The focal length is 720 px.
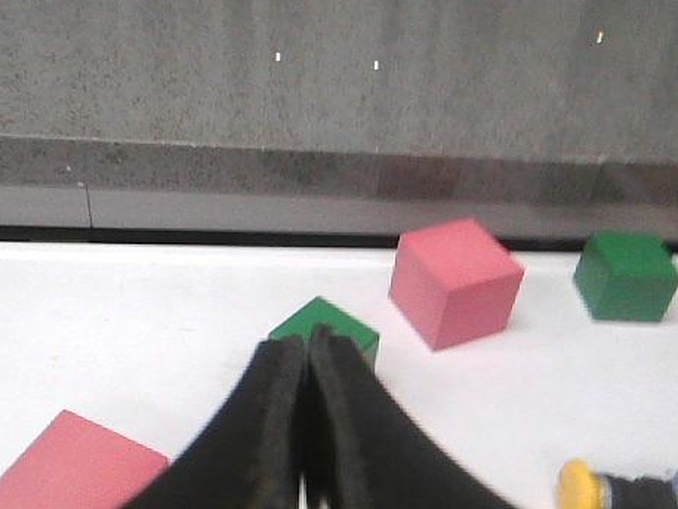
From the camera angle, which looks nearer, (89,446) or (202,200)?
(89,446)

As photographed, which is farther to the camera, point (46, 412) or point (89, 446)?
point (46, 412)

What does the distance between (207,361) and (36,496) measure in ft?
0.52

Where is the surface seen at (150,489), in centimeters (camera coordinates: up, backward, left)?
(-2.3, -7.3, 1.9)

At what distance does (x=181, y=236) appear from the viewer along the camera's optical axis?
0.56 m

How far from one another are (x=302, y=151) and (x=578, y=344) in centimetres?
23.2

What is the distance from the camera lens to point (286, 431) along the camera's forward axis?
0.09m

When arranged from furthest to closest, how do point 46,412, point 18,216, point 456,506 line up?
1. point 18,216
2. point 46,412
3. point 456,506

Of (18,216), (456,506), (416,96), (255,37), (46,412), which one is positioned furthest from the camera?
(255,37)

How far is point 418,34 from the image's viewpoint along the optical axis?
69.0cm

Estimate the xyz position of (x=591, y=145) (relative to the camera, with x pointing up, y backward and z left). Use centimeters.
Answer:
(8.0, -54.0, -18.4)

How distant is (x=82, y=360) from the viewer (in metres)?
0.46

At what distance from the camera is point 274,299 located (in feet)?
1.71

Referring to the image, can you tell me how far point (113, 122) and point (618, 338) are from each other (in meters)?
0.39

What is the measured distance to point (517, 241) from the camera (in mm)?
580

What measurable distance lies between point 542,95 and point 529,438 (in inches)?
11.44

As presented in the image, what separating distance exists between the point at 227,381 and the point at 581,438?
21.8 cm

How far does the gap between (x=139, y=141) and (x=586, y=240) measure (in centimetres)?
35.0

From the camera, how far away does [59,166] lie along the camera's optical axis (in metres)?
0.50

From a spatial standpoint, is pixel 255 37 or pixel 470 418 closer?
pixel 470 418

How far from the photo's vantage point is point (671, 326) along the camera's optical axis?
539mm

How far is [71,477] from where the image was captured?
33.1 cm

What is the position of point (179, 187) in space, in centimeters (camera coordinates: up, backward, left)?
(4.9, -51.8, 11.5)
